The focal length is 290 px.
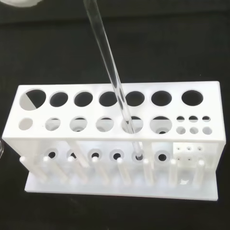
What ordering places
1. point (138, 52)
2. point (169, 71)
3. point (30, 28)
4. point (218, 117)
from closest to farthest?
point (218, 117)
point (169, 71)
point (138, 52)
point (30, 28)

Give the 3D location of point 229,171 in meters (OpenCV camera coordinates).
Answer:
(0.134, 0.066, 0.345)

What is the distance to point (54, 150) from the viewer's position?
0.391 meters

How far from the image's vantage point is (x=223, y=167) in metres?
0.348

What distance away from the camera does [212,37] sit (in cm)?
46.1

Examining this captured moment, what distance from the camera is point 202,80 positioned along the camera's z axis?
42.0cm

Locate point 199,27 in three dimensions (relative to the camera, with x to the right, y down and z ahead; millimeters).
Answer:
(137, -142, 477)

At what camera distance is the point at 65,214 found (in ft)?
1.140

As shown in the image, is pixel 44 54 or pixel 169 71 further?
pixel 44 54

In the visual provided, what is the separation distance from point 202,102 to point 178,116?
0.028 metres

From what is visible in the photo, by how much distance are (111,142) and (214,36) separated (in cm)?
24.1

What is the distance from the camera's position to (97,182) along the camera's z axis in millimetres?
356

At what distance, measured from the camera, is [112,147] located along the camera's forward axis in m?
0.377

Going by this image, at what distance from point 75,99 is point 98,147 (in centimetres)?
7.9

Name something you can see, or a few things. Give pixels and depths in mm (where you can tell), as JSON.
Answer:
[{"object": "clear glass rod", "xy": [109, 72]}, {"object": "white test tube rack", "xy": [117, 139], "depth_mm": 289}]

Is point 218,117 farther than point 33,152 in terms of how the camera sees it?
No

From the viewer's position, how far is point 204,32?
47.0 cm

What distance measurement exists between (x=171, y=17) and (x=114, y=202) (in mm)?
325
